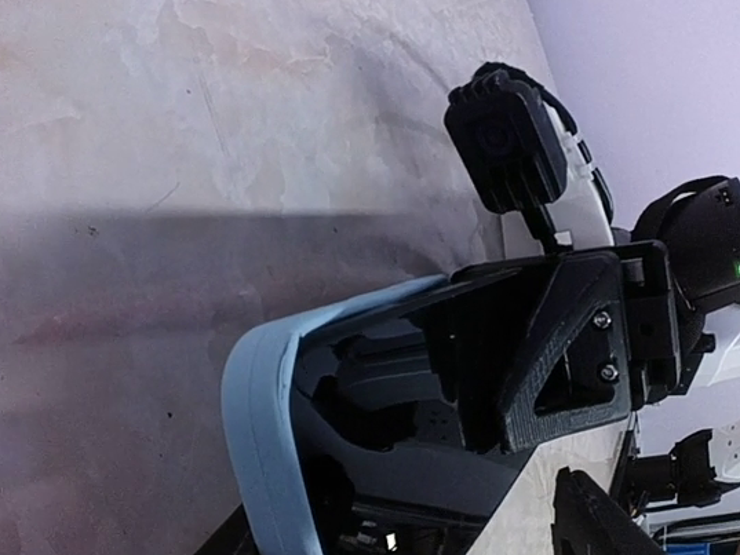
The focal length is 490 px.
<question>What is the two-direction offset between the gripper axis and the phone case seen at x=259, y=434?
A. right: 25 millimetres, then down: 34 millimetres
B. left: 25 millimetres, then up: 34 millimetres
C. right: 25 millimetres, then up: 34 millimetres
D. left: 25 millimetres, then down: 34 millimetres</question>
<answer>B</answer>
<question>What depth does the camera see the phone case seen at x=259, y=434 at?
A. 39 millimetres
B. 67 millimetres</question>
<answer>B</answer>
